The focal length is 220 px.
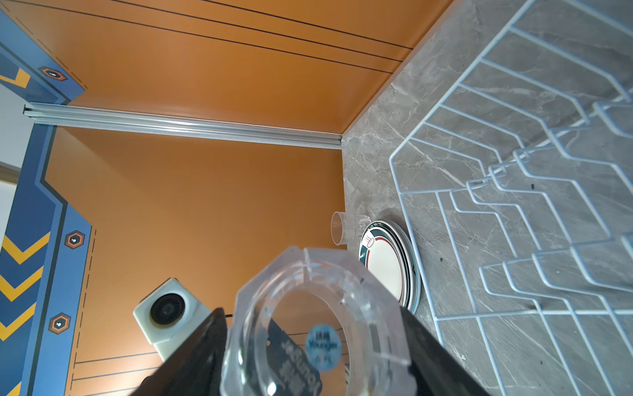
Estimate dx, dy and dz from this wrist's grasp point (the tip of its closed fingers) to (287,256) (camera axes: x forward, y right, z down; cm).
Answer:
(0.1, -0.8, -2.5)

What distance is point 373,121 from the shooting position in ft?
1.960

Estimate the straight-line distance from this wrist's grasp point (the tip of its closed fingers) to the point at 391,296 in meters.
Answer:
0.036

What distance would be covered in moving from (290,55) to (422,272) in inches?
18.75

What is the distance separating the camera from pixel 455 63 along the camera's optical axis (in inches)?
14.08

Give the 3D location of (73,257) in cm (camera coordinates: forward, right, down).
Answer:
(60.2, -64.0, 16.6)

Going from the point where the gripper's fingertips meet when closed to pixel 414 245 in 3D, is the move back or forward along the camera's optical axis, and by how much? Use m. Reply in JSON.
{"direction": "forward", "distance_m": 0.183}

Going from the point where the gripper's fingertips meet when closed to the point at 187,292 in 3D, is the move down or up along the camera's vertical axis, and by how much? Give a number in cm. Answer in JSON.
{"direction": "down", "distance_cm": 2.4}

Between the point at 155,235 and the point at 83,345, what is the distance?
0.963 ft

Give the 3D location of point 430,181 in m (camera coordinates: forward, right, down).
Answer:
(0.399, 0.219, -0.018)

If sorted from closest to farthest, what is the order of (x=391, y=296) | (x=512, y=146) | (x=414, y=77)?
(x=391, y=296) < (x=512, y=146) < (x=414, y=77)

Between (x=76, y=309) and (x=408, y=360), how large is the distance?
85.5cm

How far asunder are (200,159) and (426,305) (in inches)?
28.55

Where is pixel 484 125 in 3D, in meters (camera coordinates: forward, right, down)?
(0.310, 0.246, -0.087)

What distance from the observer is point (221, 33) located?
1.447 ft

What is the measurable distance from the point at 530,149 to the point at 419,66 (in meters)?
0.275

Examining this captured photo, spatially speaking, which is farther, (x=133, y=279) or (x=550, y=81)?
(x=133, y=279)

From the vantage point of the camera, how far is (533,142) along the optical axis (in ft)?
0.835

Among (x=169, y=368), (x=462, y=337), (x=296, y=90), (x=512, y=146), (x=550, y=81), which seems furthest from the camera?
(x=296, y=90)

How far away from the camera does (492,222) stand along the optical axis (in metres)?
0.294

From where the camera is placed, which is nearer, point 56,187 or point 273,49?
point 273,49

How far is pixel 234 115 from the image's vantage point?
2.352 feet

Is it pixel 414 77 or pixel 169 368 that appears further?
pixel 414 77

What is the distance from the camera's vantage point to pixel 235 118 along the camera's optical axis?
728mm

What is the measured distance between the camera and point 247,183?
0.760m

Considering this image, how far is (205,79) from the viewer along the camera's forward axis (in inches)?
22.05

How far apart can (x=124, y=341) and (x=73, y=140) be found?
0.559 meters
